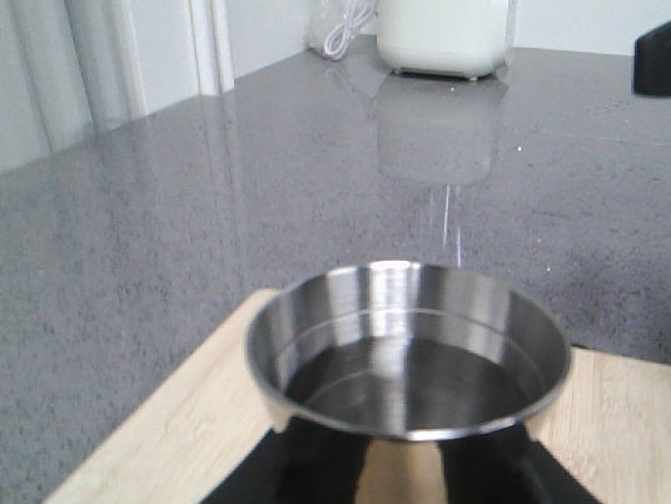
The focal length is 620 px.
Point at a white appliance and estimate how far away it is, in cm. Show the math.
Position in the image: (457, 38)
Edge pixels: (377, 40), (511, 40)
Apparent span = 511 - 377 = 134 px
Physical span ≈ 21.0 cm
Distance from the camera = focal length · physical span / apparent span = 620 · 21.0 / 134 = 97.2 cm
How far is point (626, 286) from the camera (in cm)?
42.6
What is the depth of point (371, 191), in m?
0.556
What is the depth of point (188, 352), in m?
0.336
